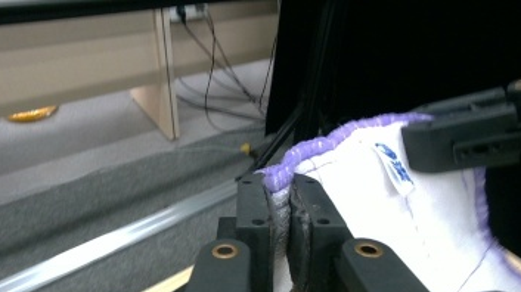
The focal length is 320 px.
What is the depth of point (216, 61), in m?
1.519
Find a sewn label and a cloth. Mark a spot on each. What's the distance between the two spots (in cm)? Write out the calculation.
Sewn label: pixel (402, 180), depth ≈ 13.1 cm
Cloth: pixel (411, 210), depth ≈ 13.0 cm
Difference across the image ≈ 1.2 cm
Depth difference = 13.1 − 13.0 = 0.1 cm
Distance = √(difference across the image² + depth difference²) = √(1.2² + 0.1²) = 1.2 cm
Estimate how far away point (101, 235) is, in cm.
118.6
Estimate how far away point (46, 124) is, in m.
1.716
